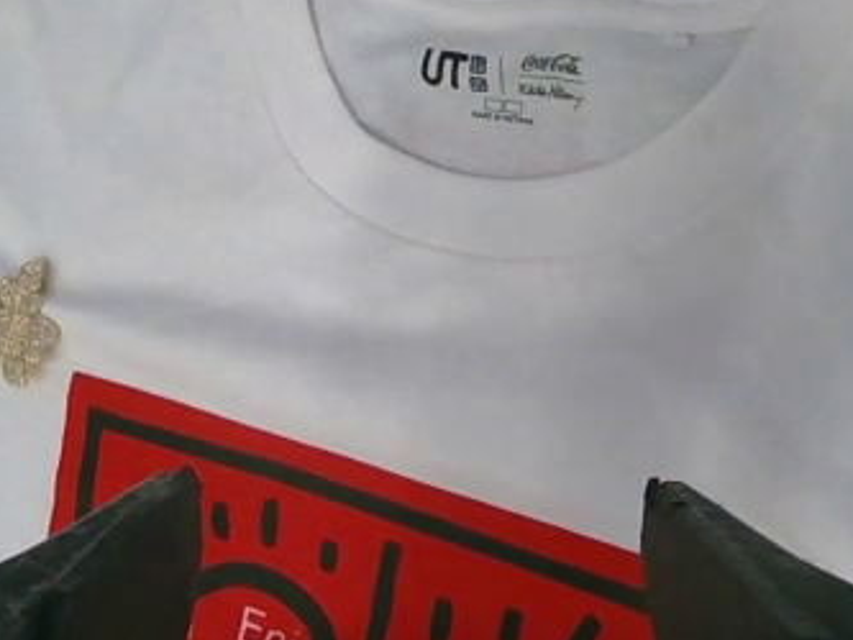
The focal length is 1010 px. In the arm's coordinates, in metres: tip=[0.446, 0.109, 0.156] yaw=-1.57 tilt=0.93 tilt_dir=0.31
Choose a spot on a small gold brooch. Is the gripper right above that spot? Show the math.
Small gold brooch: pixel (11, 334)
Spot straight below the gripper: (605, 443)
Offset right in the picture ≈ -0.209 m
Offset up in the picture ≈ 0.031 m
Picture right, in the arm's axes = (cos(yaw), sin(yaw)) = (cos(-1.57), sin(-1.57)) = (0.001, -1.000)
Picture up, in the arm's axes = (-sin(yaw), cos(yaw)) = (1.000, 0.001)
Move = offset right * picture right + offset up * picture up = -0.209 * (0.001, -1.000) + 0.031 * (1.000, 0.001) = (0.031, 0.209) m
New position = tip + move = (0.446, 0.109) + (0.031, 0.209) = (0.477, 0.318) m
Distance to move = sqrt(0.031^2 + 0.209^2) = 0.211 m
Lined up (within 0.02 m)? 0.211 >= 0.02, so no
